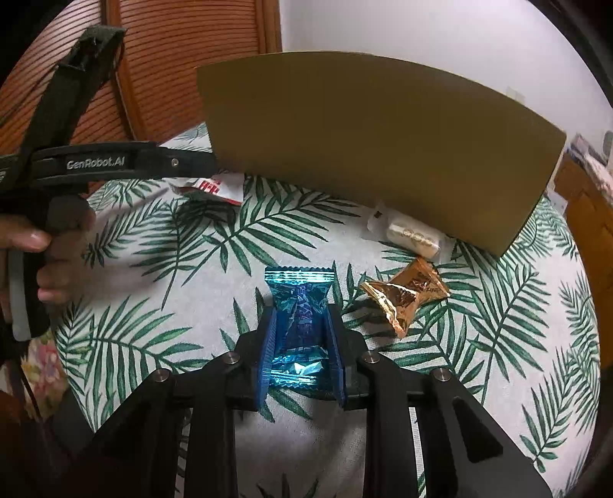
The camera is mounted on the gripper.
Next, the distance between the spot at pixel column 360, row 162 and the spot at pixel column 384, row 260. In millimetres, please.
75 mm.

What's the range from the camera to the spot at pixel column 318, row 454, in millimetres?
80 mm.

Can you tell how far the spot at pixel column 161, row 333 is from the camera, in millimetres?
122 mm.

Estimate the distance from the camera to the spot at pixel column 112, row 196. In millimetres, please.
241 mm.

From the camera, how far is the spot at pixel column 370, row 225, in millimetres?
169 mm.

